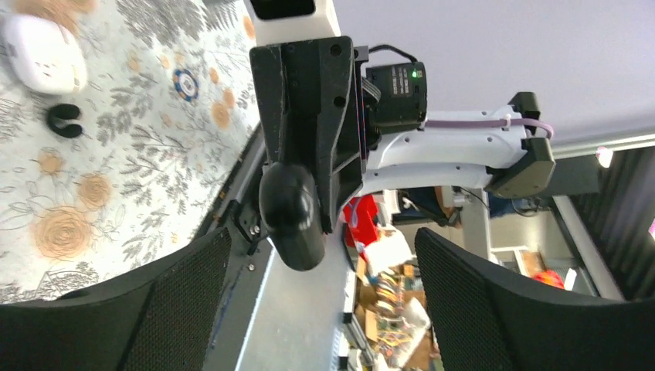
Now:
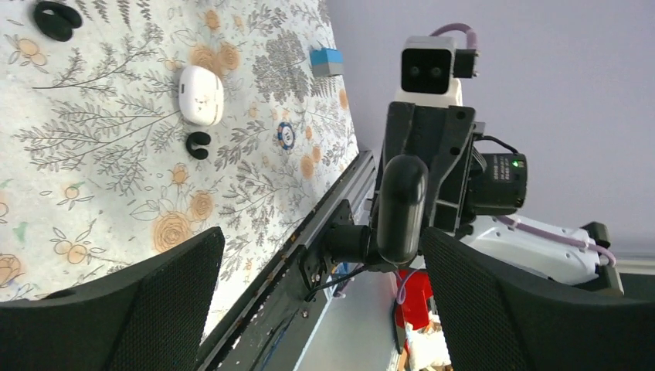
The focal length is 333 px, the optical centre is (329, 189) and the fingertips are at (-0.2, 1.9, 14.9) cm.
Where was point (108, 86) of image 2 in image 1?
out of view
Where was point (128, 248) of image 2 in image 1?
[4, 266]
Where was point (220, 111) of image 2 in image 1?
[82, 73]
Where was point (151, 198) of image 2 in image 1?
[16, 200]
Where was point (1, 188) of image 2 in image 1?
out of view
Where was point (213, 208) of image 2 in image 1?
[111, 189]
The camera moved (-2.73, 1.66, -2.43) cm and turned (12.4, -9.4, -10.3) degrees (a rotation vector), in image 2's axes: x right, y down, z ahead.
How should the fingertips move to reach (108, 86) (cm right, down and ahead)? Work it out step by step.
In image 1: out of view, so can't triangulate
Estimated depth ≈ 25.0 cm
Right of the camera ≈ -16.8 cm
Down from the camera ≈ -7.8 cm
From the fingertips = (right, down, depth) − fingertips = (-16.8, -7.8, 25.0) − (-0.2, 1.9, 14.9) = (-16.6, -9.7, 10.1) cm
If I closed now, would that point be between the fingertips? no
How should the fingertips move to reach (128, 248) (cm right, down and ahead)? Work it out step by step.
In image 1: (4, 266)
Lens distortion: small
Without the rotation = (4, 266) rotated by (-12.4, 9.4, 10.3) degrees = (70, 279)
Shift in x = 70 − 128 = -58 px
Pixels from centre = 70 − 329 = -259 px
Depth = (focal length × move right − pixels from centre × move ahead) / shift = (333 × (-2.73) − (-259) × (-2.43)) / (-58) = (-909.09 − 629.37) / (-58) = -1538.46 / (-58) = 26.5 cm
Right of the camera ≈ -16.1 cm
Down from the camera ≈ 4.8 cm
From the fingertips = (right, down, depth) − fingertips = (-16.1, 4.8, 26.5) − (-0.2, 1.9, 14.9) = (-15.9, 2.9, 11.6) cm
If I closed now, would that point be between the fingertips? no
